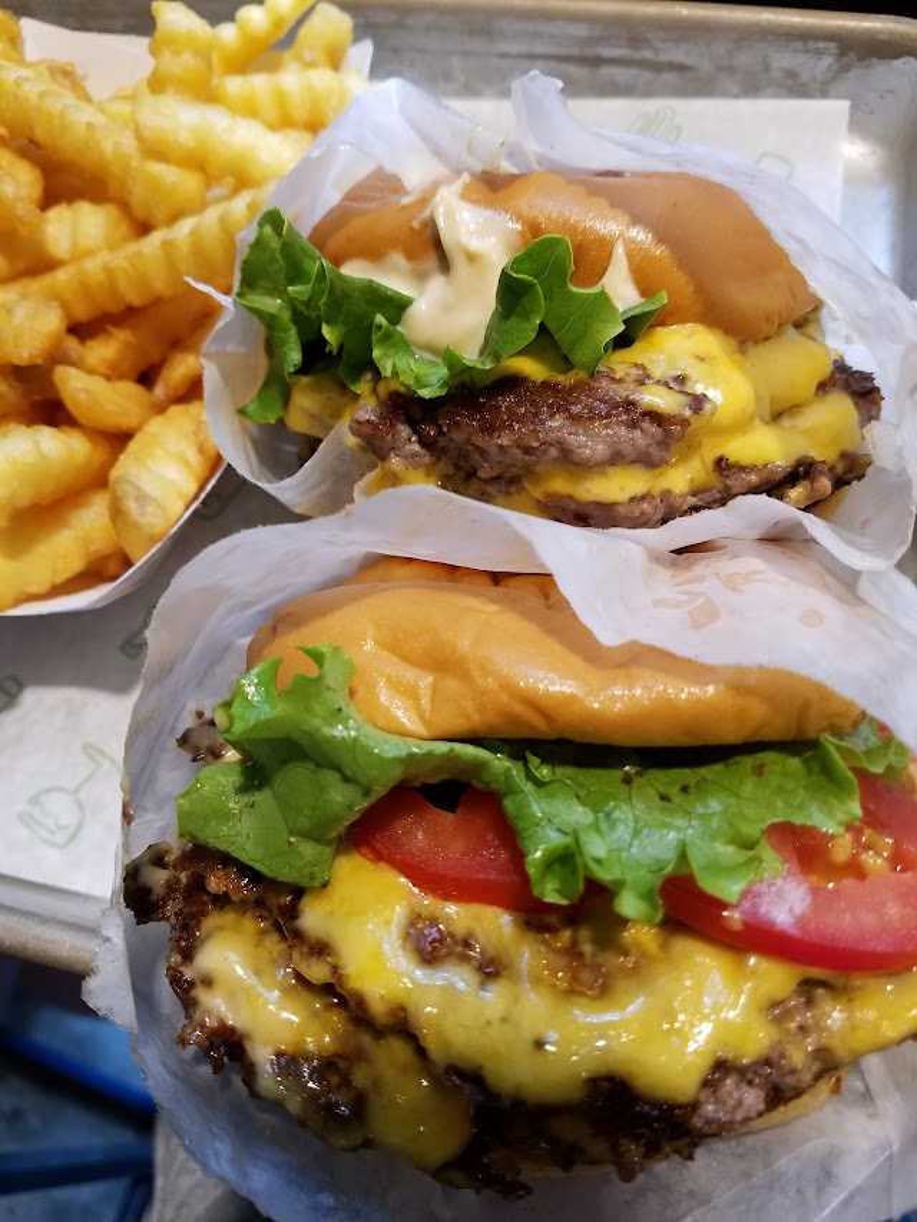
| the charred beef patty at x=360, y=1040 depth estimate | 212mm |
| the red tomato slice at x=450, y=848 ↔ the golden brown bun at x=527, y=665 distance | 30mm |
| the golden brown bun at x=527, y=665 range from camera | 206mm |
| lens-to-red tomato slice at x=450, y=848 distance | 209mm |
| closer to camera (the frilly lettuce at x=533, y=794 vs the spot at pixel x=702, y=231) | the frilly lettuce at x=533, y=794 |
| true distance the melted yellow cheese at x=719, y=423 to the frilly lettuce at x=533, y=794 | 71mm |
